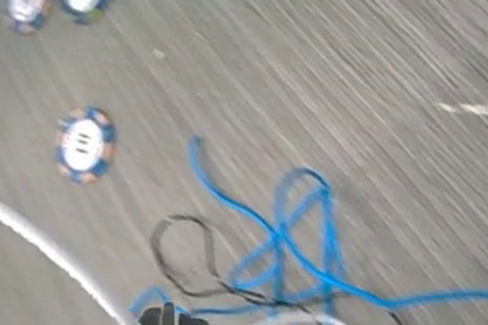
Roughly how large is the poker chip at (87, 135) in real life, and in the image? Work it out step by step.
Physical span ≈ 3.9 cm
Edges: (87, 109), (87, 181)
Span in the image = 181 - 109 = 72 px
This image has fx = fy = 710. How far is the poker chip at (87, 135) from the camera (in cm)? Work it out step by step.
Distance from the camera = focal length · physical span / span in the image = 710 · 3.9 / 72 = 38.5 cm
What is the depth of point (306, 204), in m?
0.295
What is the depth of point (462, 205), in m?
0.255
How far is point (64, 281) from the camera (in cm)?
38.4
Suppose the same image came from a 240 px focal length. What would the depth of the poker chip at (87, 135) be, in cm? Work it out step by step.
Distance from the camera = focal length · physical span / span in the image = 240 · 3.9 / 72 = 13.0 cm
